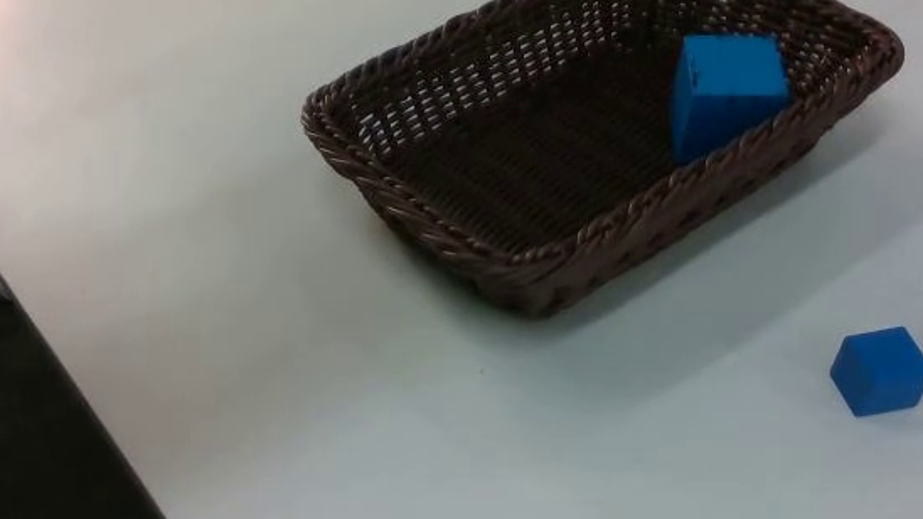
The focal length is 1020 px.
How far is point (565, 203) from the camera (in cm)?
57.5
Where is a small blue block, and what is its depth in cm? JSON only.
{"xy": [881, 371], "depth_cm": 45.9}
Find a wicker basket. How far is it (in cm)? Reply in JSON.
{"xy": [504, 135], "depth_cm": 61.8}
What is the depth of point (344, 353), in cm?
51.8
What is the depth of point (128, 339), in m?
0.532
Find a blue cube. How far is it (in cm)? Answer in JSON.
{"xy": [731, 88], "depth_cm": 55.1}
